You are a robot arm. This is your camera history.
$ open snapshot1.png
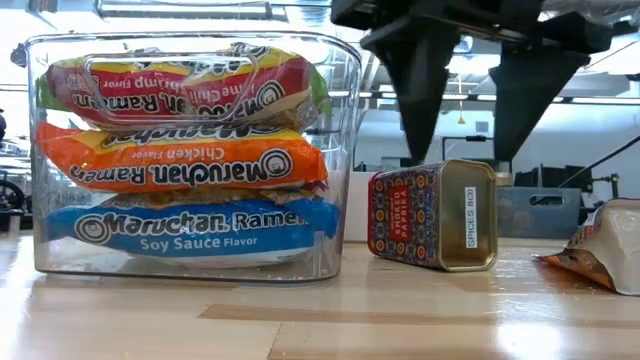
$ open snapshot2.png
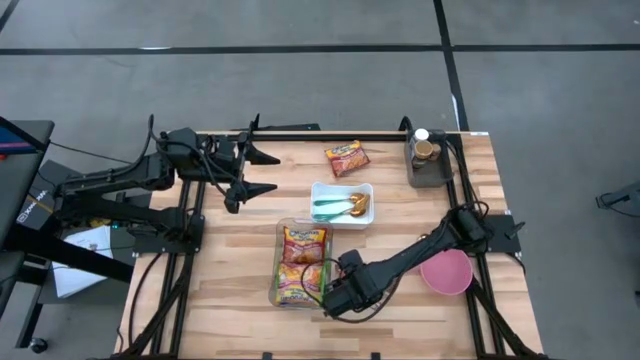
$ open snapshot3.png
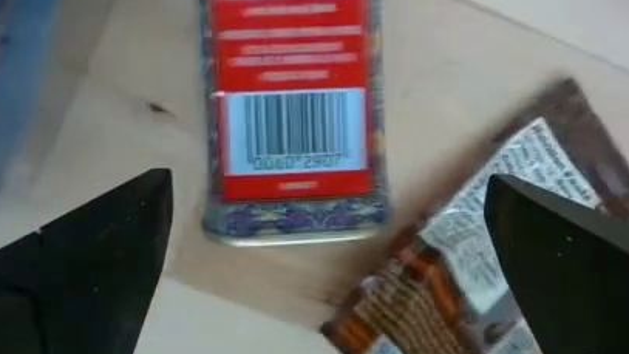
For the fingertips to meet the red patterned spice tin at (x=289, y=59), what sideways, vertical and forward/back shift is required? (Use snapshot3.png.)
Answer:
left by 0.010 metres, up by 0.027 metres, forward by 0.009 metres
